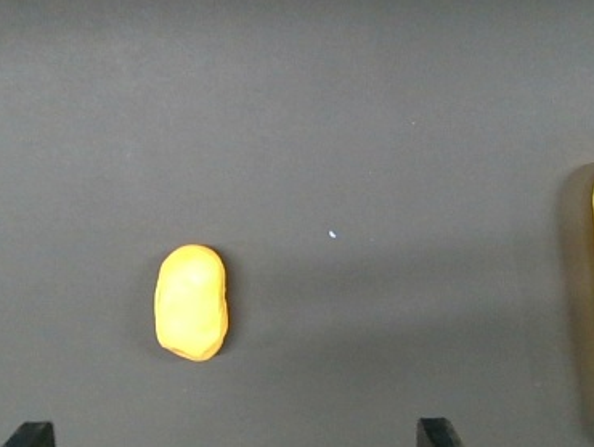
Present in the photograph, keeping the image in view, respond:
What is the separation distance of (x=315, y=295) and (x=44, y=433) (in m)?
0.399

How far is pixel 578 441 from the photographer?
569mm

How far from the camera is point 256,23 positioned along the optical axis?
509 mm

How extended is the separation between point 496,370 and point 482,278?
0.084m

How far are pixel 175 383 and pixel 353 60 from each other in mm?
313

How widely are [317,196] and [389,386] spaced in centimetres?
17.9

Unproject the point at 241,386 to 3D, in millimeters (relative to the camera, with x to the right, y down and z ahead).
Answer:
(-48, 142, 538)

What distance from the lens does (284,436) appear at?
1.791ft

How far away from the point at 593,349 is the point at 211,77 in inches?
16.19

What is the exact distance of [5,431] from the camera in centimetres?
52.2

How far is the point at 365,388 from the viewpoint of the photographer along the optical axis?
0.548 m

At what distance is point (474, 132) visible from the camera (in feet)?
1.752

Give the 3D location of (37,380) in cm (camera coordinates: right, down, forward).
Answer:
(-22.1, 13.4, 52.1)

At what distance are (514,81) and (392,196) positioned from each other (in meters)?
0.143

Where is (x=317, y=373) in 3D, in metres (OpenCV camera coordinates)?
(0.017, 0.131, 0.543)

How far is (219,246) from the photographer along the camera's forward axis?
525 millimetres

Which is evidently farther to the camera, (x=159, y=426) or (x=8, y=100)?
(x=159, y=426)

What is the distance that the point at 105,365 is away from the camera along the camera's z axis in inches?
20.70

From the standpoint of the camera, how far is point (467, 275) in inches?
21.47

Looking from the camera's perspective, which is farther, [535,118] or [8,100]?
[535,118]
